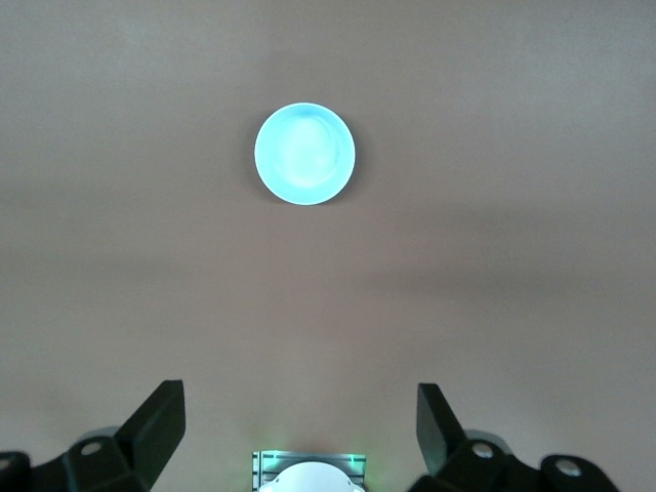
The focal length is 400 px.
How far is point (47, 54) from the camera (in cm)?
47.1
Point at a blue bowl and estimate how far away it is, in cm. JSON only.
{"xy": [303, 144], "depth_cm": 50.6}
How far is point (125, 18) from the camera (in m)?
0.460
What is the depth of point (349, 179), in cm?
52.5
